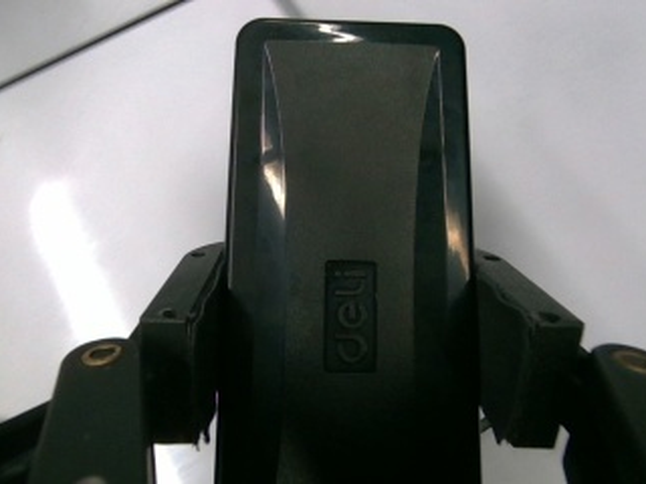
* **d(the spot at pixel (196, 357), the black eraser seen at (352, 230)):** 0.03 meters
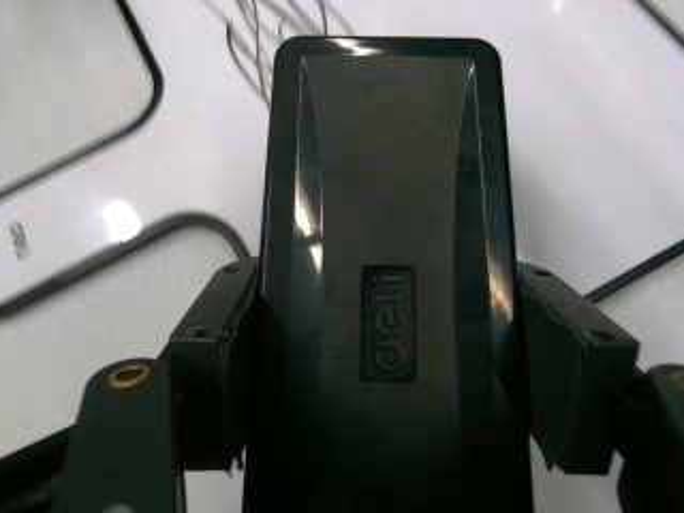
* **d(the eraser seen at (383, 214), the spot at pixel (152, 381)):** 0.04 meters
